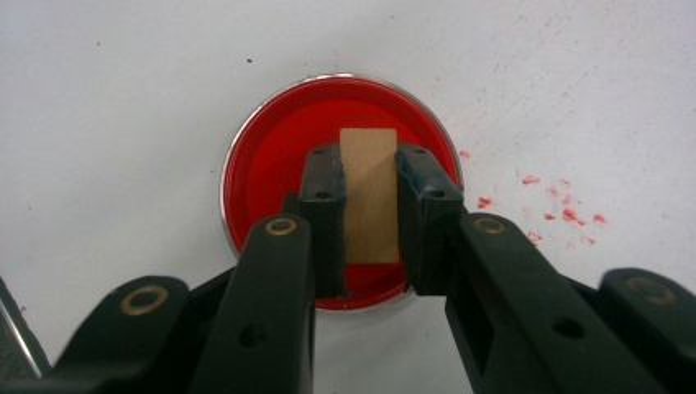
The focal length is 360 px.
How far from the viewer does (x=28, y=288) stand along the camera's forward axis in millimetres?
132

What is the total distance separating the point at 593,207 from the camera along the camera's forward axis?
0.412 feet

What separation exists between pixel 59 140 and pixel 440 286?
149mm

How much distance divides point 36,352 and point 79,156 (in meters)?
0.07

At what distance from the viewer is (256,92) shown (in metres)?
0.14

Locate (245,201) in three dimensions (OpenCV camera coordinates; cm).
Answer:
(-3.5, 0.1, 12.0)

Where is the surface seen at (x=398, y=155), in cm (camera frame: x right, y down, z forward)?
(1.4, -1.2, 10.1)

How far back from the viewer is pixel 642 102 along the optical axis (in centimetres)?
12.8

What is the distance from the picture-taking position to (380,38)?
0.13 metres

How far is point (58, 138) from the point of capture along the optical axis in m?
0.14

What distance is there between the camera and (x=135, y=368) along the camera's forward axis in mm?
48

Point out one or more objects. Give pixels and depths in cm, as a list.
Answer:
- small wooden block (370, 192): 10.1 cm

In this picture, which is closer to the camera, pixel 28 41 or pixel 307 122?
pixel 307 122

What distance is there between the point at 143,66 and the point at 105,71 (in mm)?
15

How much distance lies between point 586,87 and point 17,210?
21.8 centimetres

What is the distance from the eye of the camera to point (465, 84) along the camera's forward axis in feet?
0.43
